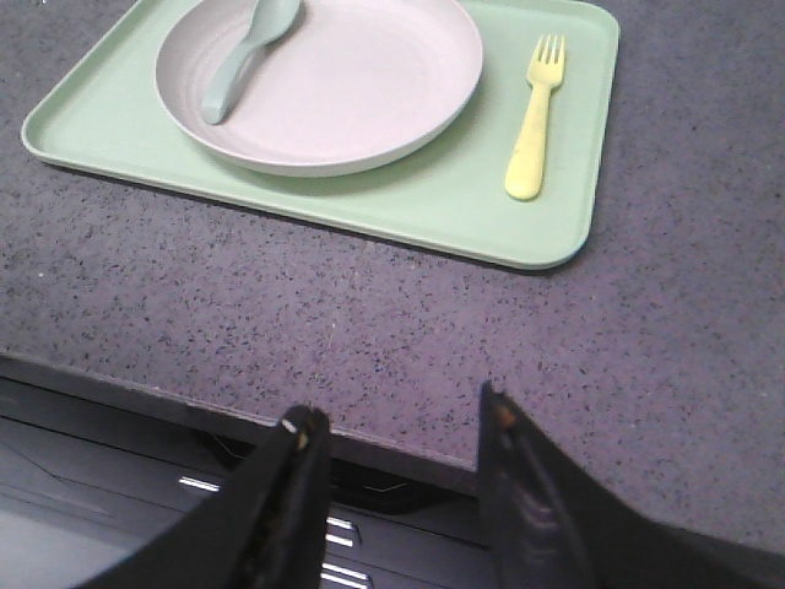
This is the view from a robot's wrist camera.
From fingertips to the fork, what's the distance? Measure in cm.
38.8
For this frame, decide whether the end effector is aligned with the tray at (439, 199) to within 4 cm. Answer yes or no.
Yes
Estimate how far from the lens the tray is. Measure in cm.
37.3
